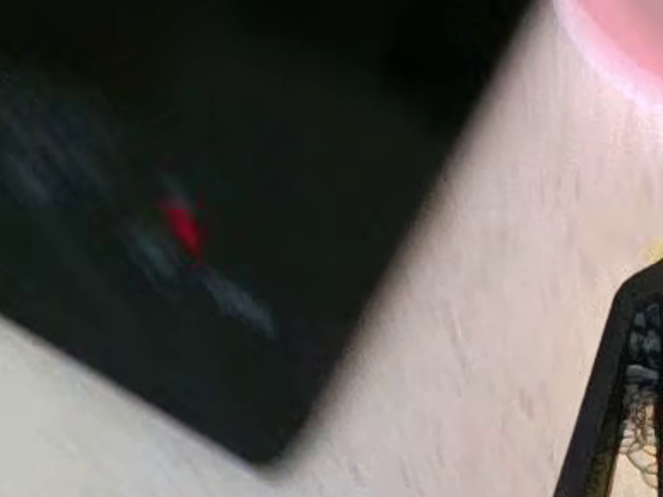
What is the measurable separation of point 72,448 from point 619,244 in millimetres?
186

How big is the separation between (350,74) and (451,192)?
0.047m

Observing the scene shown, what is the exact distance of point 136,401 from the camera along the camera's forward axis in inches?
14.45

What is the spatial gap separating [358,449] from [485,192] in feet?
0.289

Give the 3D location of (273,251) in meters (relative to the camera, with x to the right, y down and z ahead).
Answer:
(-0.016, 0.001, 0.355)

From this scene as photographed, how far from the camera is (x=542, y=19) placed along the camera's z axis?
0.338m

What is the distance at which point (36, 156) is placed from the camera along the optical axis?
0.382m

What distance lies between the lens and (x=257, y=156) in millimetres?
359

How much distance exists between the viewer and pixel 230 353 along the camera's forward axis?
14.06 inches

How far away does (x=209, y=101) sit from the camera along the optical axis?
365 millimetres

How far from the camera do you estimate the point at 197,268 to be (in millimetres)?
362

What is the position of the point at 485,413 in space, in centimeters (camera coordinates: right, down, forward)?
(4.7, 5.0, 33.5)

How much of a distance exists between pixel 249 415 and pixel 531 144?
0.393 feet

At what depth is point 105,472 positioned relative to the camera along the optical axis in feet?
1.229

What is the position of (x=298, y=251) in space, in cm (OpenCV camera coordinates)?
(-0.8, 0.1, 35.3)

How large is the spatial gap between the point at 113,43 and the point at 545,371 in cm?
16.9

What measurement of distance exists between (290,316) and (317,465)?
4.7 cm

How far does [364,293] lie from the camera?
1.133ft
